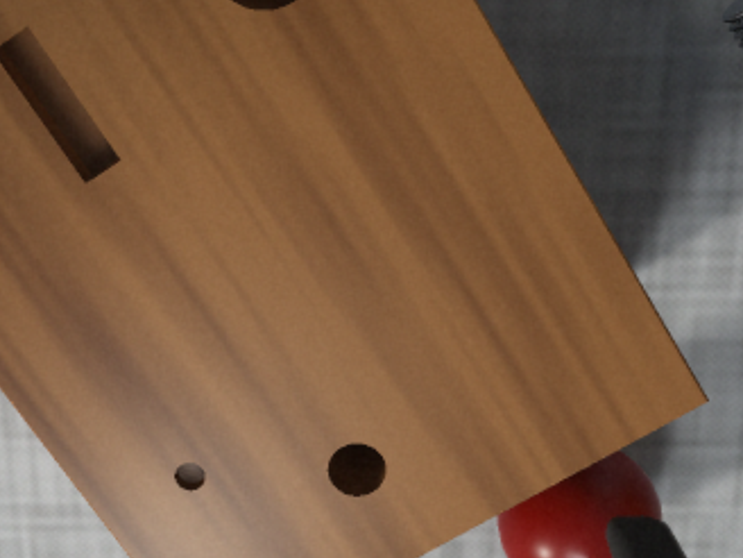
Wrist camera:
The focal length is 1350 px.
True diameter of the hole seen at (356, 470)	1 centimetre
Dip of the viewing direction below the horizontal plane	73 degrees
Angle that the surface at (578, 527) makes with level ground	25 degrees
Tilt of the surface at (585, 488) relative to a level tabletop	50 degrees
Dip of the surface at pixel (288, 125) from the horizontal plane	0 degrees
